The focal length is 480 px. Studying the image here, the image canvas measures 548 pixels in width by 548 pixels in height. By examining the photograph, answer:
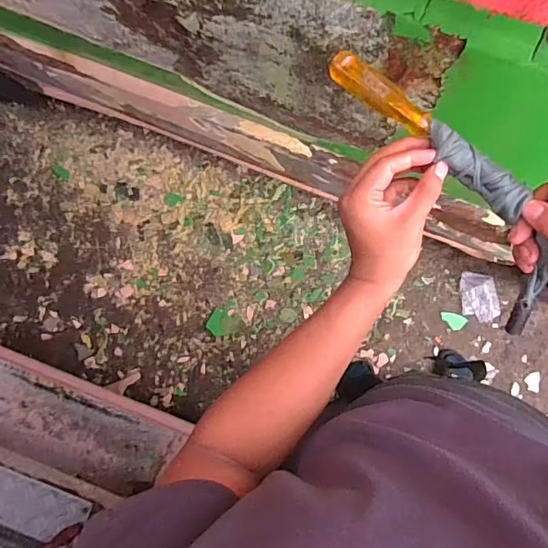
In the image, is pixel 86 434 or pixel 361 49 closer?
pixel 361 49

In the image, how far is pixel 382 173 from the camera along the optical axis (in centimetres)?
38.5

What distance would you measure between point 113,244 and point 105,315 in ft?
0.701

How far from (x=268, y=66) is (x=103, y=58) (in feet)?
1.258

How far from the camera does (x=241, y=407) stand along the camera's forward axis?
0.405 m

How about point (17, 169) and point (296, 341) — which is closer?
point (296, 341)

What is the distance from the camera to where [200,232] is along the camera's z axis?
144.8 centimetres

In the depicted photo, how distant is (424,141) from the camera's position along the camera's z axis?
40.0 cm

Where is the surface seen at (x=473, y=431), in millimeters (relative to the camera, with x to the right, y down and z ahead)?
(144, 113, 329)

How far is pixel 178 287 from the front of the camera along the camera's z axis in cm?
145.1

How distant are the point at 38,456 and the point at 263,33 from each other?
1.065 meters

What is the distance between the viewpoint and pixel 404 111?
0.403m

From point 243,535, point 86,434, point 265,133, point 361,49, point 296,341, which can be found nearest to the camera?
point 243,535

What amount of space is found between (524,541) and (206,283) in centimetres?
125.9

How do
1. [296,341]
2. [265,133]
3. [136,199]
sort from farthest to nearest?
1. [136,199]
2. [265,133]
3. [296,341]

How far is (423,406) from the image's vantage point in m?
0.369

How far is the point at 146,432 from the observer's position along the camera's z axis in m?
1.140

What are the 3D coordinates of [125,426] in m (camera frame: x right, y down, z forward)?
(-0.342, 0.358, 1.142)

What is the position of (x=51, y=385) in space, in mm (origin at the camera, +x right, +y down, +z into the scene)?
(-508, 260, 1148)

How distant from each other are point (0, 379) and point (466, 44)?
120.3cm

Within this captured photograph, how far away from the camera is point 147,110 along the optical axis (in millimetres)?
1016

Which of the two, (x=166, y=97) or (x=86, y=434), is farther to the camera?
(x=86, y=434)

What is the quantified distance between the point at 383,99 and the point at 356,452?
28.7 centimetres
